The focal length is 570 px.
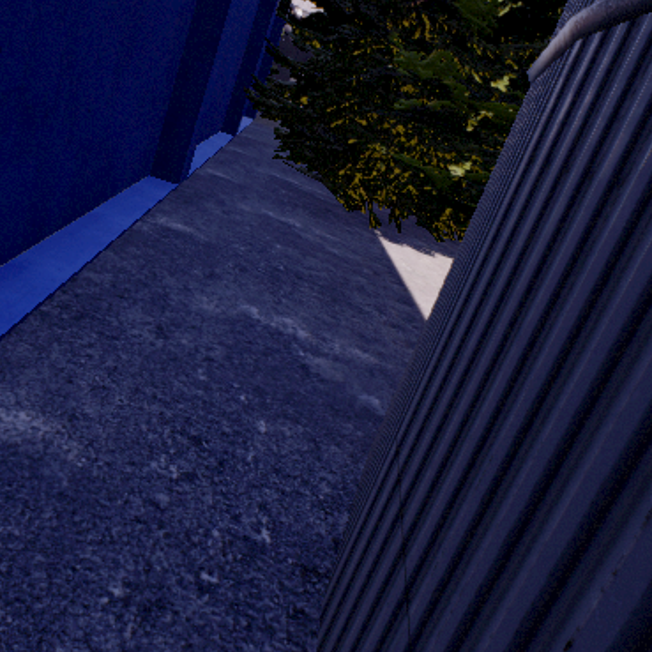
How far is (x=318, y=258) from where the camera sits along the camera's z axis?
8.52 meters

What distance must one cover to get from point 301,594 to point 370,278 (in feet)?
19.7

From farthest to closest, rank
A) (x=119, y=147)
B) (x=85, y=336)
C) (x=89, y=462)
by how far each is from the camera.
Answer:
(x=119, y=147)
(x=85, y=336)
(x=89, y=462)

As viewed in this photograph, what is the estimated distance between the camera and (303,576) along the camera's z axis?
3040 mm

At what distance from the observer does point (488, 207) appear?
108 inches

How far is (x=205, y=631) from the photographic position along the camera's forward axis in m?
2.58

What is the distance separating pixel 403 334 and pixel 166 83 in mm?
5289

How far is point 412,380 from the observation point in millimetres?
3006

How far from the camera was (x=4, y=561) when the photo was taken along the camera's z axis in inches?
98.7

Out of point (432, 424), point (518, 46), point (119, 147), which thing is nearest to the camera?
point (432, 424)

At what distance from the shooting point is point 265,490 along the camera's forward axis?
3.51 meters

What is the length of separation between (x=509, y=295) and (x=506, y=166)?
1179mm

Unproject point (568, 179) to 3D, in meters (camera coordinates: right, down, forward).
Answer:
(0.70, -0.43, 1.61)

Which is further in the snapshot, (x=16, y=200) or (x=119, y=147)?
(x=119, y=147)

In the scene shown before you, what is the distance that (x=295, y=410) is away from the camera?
14.5ft

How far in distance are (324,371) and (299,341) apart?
53 centimetres

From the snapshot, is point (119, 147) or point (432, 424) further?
point (119, 147)

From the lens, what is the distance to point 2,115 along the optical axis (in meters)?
3.73

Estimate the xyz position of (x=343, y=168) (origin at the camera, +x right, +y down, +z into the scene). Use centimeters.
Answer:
(38, -353, 1219)

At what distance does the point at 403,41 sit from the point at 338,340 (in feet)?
26.3

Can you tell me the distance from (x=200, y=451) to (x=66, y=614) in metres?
1.28

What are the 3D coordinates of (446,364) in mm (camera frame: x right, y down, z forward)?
(456, 134, 2207)
